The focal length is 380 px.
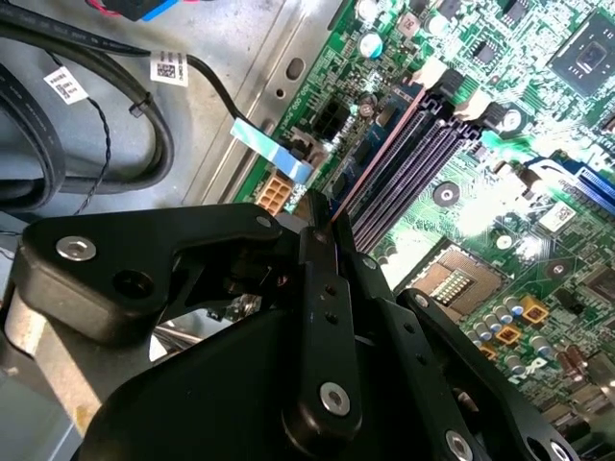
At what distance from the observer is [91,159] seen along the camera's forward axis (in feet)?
0.60

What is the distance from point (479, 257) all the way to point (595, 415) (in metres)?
0.14

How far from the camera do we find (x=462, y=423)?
0.232ft

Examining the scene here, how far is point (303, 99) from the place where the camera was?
6.01 inches

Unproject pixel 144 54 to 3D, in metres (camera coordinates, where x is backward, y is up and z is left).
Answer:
(-0.145, 0.068, 0.062)

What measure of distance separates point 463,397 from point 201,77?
0.15m

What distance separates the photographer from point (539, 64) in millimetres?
144

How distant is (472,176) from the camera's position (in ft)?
0.55

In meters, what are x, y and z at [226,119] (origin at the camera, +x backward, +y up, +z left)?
(-0.172, 0.050, 0.037)

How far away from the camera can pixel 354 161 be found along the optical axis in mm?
160

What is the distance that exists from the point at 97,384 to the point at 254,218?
0.201 ft

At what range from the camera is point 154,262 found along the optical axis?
0.08 metres

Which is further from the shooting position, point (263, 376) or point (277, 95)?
point (277, 95)

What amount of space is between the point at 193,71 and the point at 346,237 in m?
0.10

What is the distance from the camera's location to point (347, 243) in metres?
0.13

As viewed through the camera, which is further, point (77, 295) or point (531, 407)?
point (531, 407)

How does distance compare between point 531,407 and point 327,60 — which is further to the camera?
point 327,60

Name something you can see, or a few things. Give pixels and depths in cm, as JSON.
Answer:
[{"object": "ram", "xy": [369, 152], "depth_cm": 15.7}]
